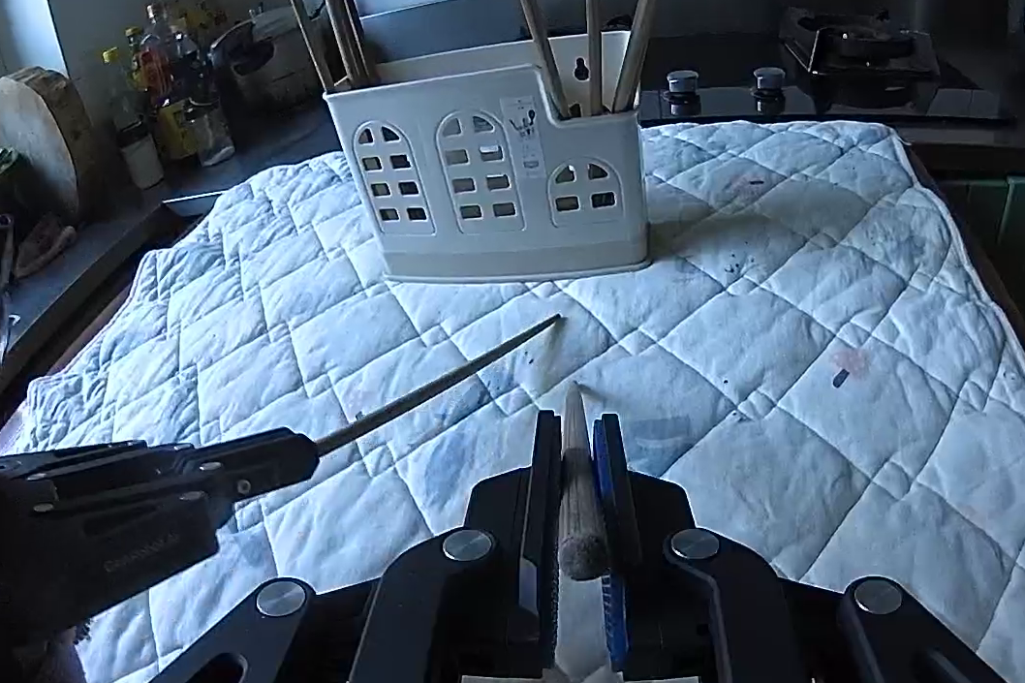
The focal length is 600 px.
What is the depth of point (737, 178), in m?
0.464
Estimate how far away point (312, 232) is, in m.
0.505
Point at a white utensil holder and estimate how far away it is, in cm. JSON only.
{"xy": [476, 184], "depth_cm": 35.8}
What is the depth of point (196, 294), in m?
0.443
